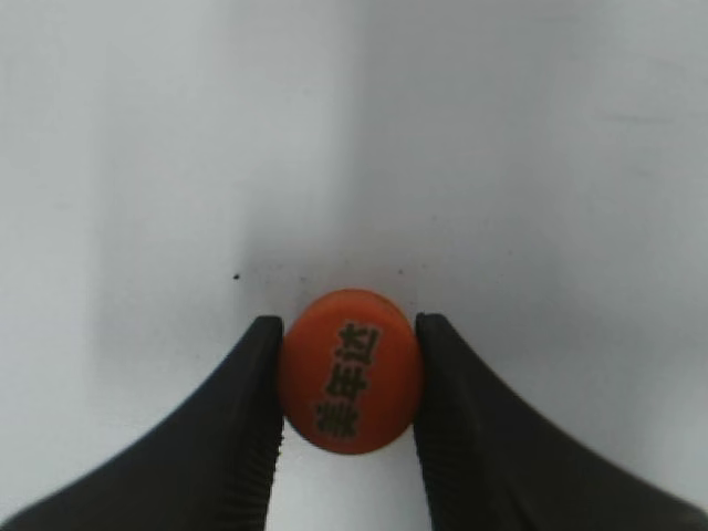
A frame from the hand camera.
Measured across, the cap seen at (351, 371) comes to 1.0 in.
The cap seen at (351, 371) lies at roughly 3.8 in from the camera.
